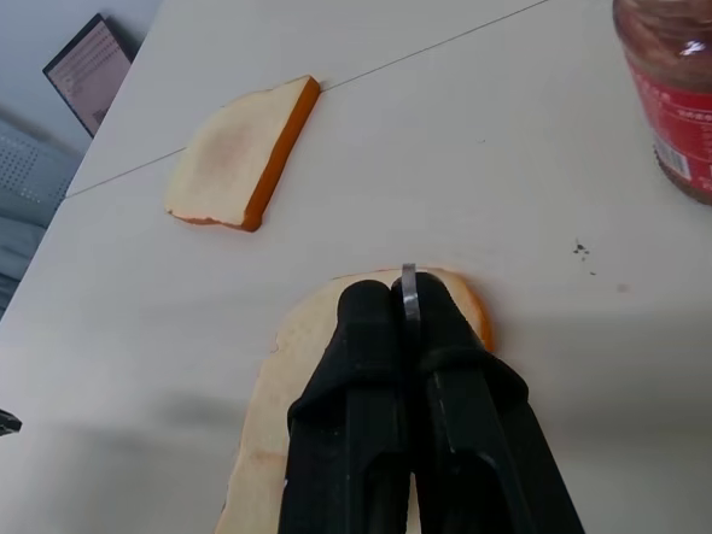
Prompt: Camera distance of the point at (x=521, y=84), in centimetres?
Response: 21.6 centimeters

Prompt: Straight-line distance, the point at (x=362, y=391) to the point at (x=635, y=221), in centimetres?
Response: 13.6 centimeters

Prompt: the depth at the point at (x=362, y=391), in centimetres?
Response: 6.3 centimeters

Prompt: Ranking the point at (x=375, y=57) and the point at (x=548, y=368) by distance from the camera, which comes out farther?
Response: the point at (x=375, y=57)

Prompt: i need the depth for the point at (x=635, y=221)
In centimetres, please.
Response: 15.9 centimeters

